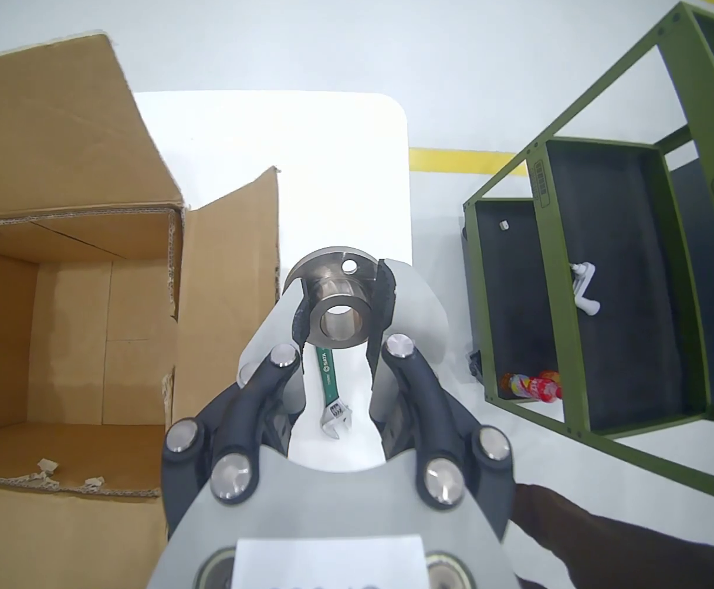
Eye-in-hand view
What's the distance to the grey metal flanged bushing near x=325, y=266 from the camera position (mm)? 128
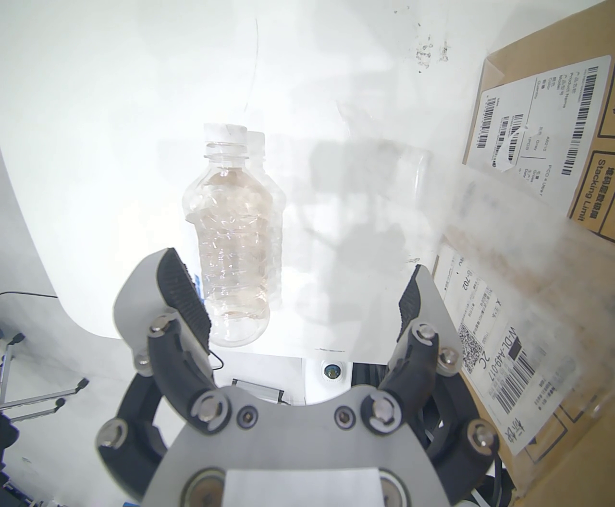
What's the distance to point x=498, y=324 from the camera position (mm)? 134
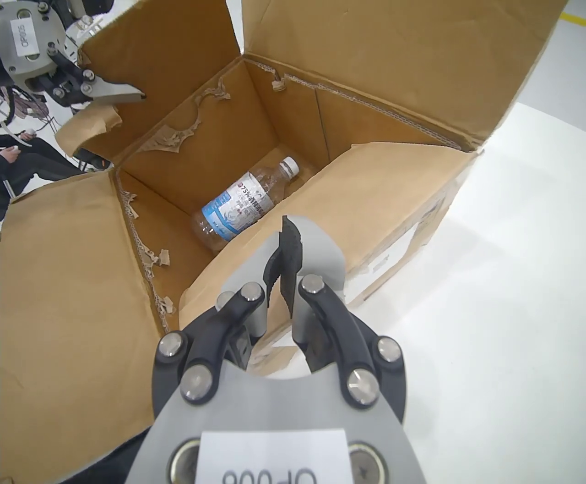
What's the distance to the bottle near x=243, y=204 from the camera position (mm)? 291
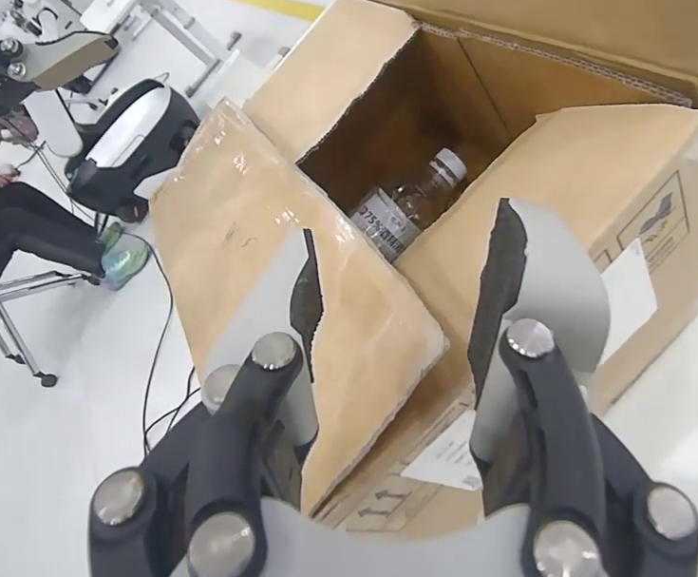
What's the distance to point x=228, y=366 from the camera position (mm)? 90
